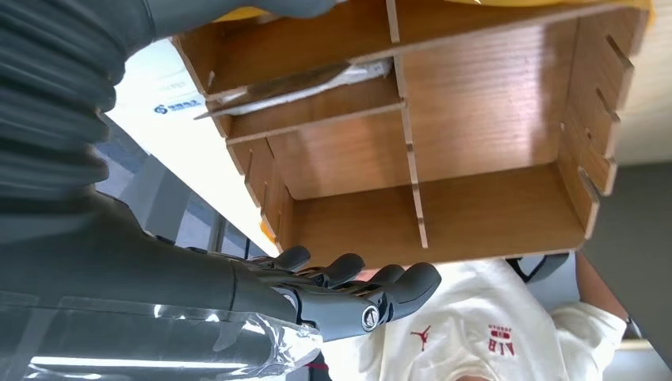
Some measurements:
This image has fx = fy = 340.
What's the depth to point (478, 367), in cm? It's roughly 64.6 centimetres from the lens.
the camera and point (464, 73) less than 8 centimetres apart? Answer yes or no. No
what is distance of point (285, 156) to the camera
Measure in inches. About 9.5 inches.
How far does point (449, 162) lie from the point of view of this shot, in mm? About 233 millimetres from the camera.
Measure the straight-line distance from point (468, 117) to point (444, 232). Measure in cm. About 7.4 centimetres apart.
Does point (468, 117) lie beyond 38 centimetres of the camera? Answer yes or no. No
